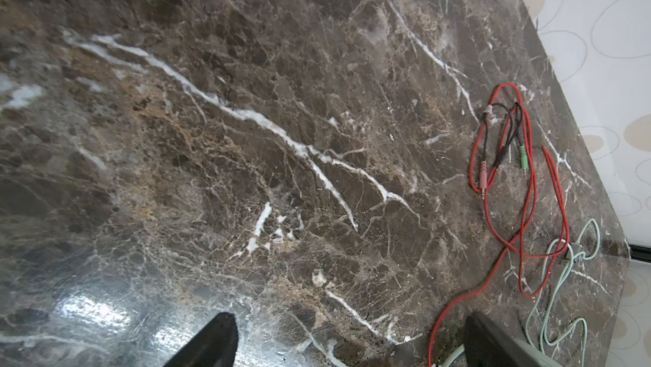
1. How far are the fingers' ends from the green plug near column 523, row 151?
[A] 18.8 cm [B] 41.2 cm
[B]
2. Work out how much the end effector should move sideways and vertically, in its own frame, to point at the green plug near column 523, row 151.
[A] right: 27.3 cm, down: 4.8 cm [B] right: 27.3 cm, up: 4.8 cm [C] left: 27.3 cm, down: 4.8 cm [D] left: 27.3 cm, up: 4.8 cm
[A]
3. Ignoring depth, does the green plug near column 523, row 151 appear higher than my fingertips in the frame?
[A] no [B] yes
[B]
